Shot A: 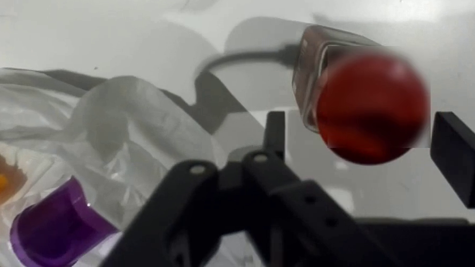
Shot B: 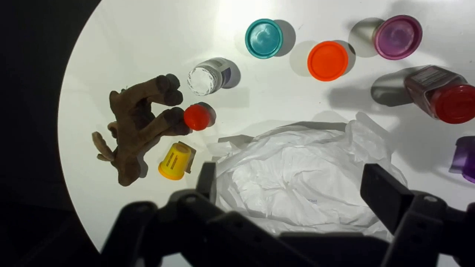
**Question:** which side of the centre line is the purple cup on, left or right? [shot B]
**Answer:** right

